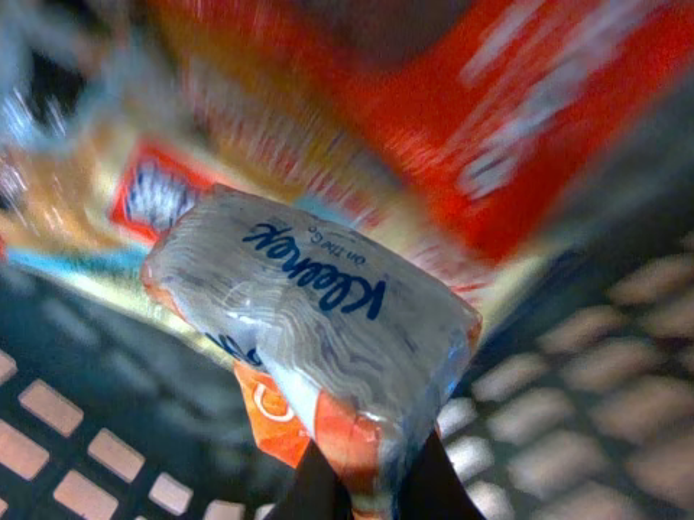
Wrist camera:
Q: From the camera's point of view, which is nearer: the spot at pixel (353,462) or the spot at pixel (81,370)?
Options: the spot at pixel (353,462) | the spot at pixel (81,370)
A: the spot at pixel (353,462)
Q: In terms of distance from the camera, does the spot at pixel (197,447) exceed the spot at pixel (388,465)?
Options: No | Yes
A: Yes
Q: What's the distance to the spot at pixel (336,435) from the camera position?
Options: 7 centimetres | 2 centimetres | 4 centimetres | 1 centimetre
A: 7 centimetres
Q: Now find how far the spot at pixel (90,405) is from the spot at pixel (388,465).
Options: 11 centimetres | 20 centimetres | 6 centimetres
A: 20 centimetres
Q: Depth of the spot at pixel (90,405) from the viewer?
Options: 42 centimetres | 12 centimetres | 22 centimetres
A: 22 centimetres
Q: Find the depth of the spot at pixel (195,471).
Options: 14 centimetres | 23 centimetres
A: 23 centimetres
